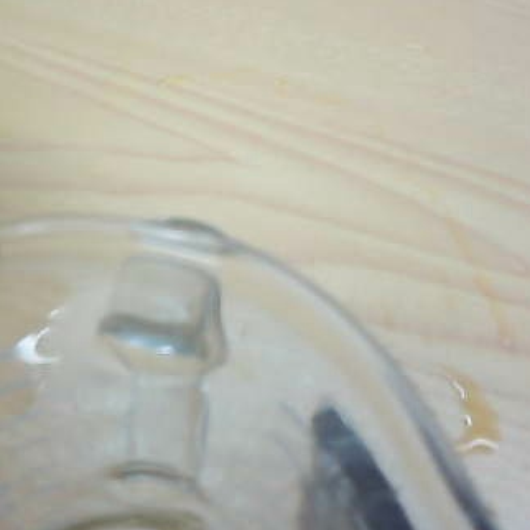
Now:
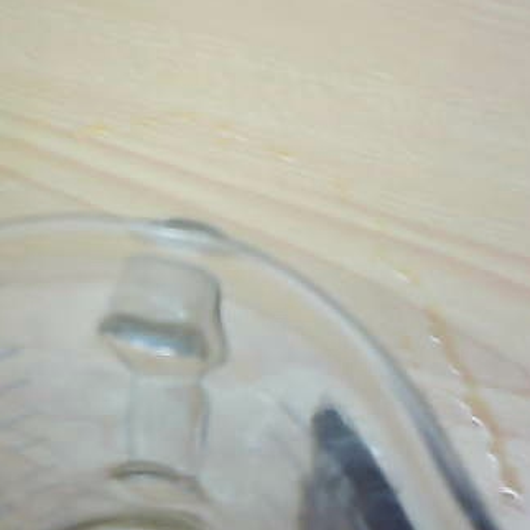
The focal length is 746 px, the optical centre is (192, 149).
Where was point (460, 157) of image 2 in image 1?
[478, 110]
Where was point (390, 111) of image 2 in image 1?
[422, 74]
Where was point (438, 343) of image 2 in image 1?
[454, 239]
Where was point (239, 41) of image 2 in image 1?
[295, 17]
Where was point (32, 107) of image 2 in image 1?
[125, 61]
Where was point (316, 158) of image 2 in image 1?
[359, 107]
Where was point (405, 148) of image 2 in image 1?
[433, 103]
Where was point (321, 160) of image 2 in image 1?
[363, 109]
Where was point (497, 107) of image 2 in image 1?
[512, 75]
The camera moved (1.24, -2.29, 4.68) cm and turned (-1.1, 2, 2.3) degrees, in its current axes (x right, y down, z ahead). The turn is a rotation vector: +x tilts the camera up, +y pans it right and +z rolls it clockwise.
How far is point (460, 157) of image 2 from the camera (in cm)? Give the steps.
In image 1: (478, 110)
Lens distortion: small
Without the rotation = (478, 110) rotated by (1.1, -2, -2.3) degrees = (447, 85)
Shift in y = 85 − 157 = -72 px
Pixels from centre = 85 − 149 = -64 px
Depth = (focal length × move down − pixels from centre × move ahead) / shift = (746 × (-2.29) − (-64) × 4.68) / (-72) = (-1708.34 − (-299.52)) / (-72) = -1408.82 / (-72) = 19.6 cm
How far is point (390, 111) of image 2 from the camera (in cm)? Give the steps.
In image 1: (422, 74)
Lens distortion: small
Without the rotation = (422, 74) rotated by (1.1, -2, -2.3) degrees = (391, 52)
Shift in y = 52 − 111 = -59 px
Pixels from centre = 52 − 149 = -97 px
Depth = (focal length × move down − pixels from centre × move ahead) / shift = (746 × (-2.29) − (-97) × 4.68) / (-59) = (-1708.34 − (-453.96)) / (-59) = -1254.38 / (-59) = 21.3 cm
